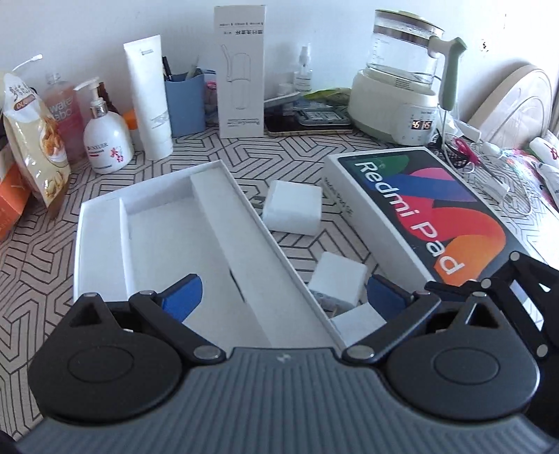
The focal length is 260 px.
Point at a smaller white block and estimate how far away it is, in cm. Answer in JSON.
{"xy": [354, 325], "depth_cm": 16.4}
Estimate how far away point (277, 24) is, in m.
0.387
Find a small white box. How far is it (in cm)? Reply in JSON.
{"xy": [292, 209], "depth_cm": 24.4}
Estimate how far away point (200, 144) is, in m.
0.385
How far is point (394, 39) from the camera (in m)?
0.319
